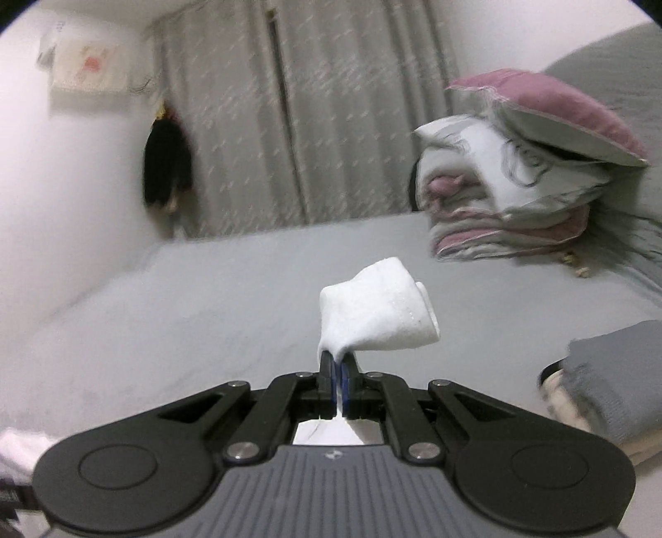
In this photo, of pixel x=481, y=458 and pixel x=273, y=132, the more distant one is pixel x=273, y=132.
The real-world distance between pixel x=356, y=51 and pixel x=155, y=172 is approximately 1.94 m.
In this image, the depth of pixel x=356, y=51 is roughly 1.89 m.
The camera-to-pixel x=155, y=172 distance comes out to 2.18 m.
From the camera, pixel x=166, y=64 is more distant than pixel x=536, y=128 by 1.55 m.
